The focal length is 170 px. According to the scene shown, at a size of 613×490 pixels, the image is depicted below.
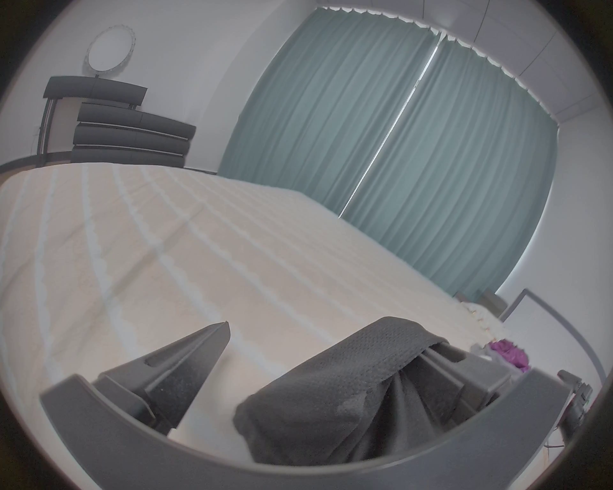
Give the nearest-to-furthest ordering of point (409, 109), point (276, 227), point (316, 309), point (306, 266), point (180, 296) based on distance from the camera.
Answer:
point (180, 296) → point (316, 309) → point (306, 266) → point (276, 227) → point (409, 109)

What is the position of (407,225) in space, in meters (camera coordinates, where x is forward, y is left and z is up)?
(1.234, -0.839, 0.163)

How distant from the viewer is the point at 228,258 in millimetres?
222

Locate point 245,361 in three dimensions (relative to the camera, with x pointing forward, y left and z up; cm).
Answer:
(12.0, 5.3, -10.2)

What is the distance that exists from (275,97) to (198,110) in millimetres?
843

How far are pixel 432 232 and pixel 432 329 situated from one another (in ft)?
3.705

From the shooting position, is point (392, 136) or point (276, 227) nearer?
point (276, 227)

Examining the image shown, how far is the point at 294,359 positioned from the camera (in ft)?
0.475

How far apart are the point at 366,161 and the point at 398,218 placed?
55.1cm

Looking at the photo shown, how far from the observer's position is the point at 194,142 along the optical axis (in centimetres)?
141.5

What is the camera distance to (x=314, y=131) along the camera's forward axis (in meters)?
1.367

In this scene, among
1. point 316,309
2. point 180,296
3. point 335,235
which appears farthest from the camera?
point 335,235

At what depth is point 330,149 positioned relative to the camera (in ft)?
4.429

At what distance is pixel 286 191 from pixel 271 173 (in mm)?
808

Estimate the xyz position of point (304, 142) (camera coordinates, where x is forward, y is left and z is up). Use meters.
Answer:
(1.427, 0.019, 0.985)

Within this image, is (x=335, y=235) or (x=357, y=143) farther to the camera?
(x=357, y=143)

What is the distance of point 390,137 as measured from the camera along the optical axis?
1130 millimetres

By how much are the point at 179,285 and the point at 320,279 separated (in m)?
0.224

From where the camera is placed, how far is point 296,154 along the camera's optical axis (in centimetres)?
148.4

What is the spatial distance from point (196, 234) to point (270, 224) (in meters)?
0.201

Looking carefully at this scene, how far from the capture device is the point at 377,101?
1.087 meters

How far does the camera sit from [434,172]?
1.054 meters

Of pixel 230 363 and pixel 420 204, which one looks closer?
pixel 230 363
